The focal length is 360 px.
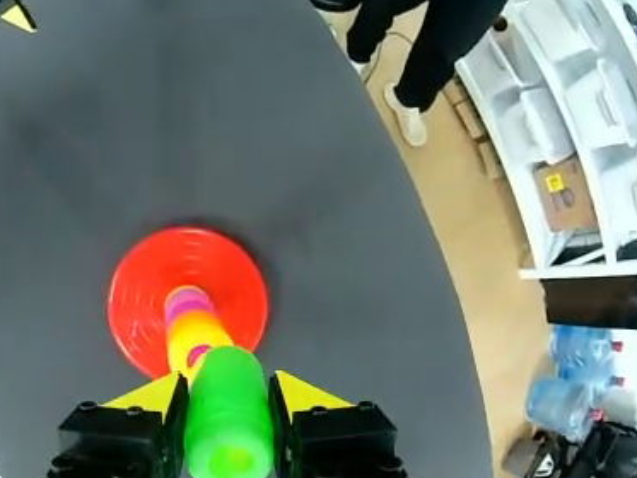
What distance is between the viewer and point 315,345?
41.5cm

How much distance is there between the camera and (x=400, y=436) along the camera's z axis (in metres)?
0.448

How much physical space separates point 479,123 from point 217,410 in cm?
168.4

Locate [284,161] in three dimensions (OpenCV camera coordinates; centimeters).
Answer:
(-3.9, -9.2, 42.3)

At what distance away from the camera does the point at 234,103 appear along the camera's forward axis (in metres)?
0.408

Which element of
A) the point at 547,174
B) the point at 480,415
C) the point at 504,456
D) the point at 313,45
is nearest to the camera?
the point at 313,45

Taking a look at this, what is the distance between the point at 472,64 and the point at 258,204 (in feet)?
4.674

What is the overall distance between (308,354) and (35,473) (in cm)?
38.3

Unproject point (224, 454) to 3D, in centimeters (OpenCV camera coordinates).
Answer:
(-2.7, 6.9, 9.7)

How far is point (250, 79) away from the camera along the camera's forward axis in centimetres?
41.8

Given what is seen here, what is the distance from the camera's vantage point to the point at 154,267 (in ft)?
1.103

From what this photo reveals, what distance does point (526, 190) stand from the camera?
1439mm

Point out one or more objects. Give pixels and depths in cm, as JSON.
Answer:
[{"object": "green cylinder", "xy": [229, 429], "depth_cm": 10.0}]

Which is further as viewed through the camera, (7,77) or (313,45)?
(313,45)

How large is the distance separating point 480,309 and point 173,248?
1.448 metres

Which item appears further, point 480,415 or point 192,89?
point 480,415

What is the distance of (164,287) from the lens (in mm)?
337

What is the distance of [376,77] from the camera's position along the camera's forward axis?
138.9cm
